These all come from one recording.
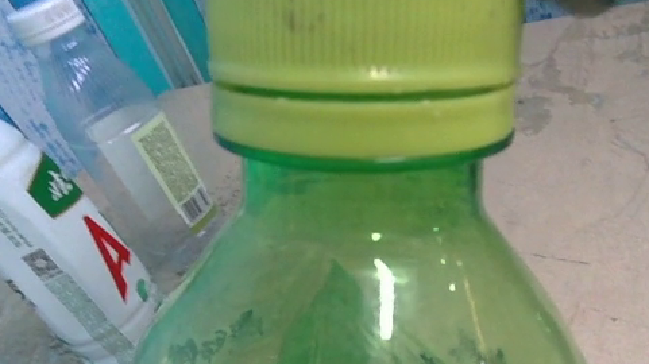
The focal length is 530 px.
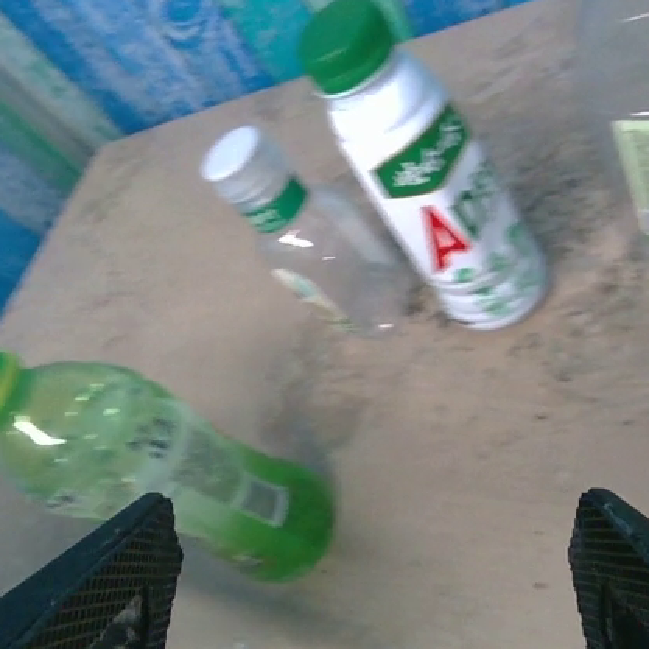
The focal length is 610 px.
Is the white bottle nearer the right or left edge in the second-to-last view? Left
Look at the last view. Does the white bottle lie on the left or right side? Right
